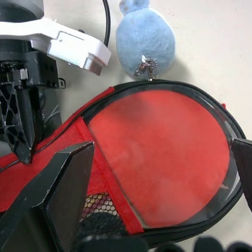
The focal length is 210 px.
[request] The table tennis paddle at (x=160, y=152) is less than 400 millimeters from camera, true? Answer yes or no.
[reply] Yes
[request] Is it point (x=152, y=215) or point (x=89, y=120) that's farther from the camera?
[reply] Point (x=89, y=120)
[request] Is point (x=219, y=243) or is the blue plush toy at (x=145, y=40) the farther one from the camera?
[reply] The blue plush toy at (x=145, y=40)
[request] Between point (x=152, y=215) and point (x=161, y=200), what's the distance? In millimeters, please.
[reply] 16 millimeters
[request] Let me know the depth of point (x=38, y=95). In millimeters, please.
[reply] 201 millimeters
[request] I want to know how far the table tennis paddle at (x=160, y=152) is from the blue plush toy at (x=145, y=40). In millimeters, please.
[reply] 129 millimeters
